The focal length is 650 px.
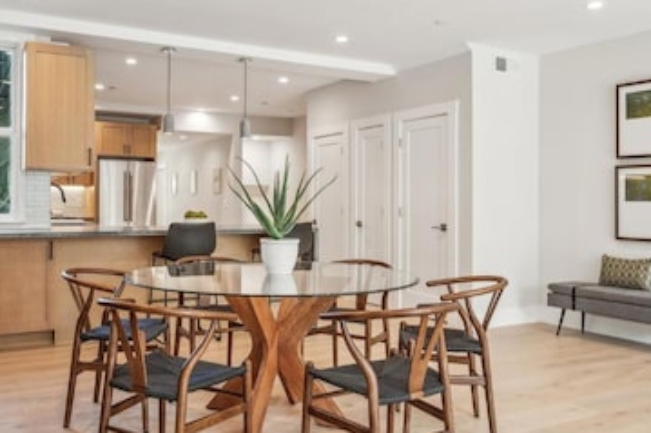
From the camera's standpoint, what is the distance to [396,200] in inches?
265

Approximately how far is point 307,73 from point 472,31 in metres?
1.81

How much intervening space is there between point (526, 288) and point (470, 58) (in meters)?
2.20

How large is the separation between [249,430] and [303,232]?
13.4 feet

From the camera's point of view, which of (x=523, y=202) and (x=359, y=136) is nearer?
(x=523, y=202)

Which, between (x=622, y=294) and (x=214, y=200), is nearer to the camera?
(x=622, y=294)

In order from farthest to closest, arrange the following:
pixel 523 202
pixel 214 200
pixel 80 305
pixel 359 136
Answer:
pixel 214 200 > pixel 359 136 > pixel 523 202 > pixel 80 305

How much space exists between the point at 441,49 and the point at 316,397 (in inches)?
165

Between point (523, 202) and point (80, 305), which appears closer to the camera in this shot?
point (80, 305)

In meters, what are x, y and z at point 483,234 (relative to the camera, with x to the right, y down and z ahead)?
(1.40, 0.16, 5.92)

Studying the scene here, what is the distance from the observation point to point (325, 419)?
7.72 ft

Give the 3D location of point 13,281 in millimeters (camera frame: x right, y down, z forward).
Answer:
(-2292, 479, 4638)

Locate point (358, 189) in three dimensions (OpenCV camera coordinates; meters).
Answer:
(0.36, -0.31, 7.29)

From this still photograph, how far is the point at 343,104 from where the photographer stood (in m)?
7.54

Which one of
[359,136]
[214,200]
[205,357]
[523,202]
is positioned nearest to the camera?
[205,357]

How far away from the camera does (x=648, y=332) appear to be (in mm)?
5341

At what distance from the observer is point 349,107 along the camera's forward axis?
7452 millimetres

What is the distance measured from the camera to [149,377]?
7.97ft

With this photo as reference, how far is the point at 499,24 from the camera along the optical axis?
5141mm

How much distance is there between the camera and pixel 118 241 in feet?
16.8

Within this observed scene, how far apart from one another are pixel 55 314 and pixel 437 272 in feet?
11.2

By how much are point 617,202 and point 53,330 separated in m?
4.64

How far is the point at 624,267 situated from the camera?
17.6 ft
